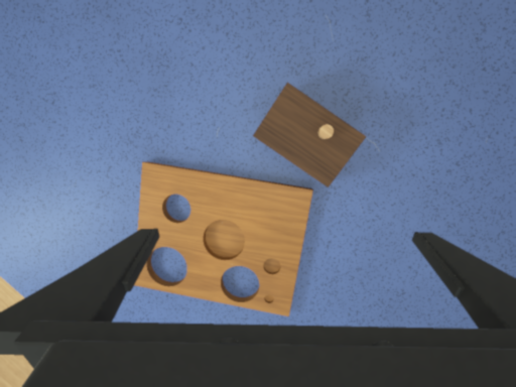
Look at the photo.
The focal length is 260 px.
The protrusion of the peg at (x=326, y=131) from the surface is 1 centimetre.
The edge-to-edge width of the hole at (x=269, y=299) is 1 centimetre.
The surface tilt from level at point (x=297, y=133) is 0 degrees.
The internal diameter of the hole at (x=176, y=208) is 3 centimetres.
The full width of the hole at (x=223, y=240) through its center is 4 centimetres.
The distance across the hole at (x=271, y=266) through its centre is 2 centimetres.
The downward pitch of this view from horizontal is 78 degrees.
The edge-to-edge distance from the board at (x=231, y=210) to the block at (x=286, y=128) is 1 centimetre.
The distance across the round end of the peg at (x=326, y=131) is 1 centimetre.
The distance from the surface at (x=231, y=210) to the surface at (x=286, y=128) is 10 centimetres.
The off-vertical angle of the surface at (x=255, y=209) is 90 degrees.
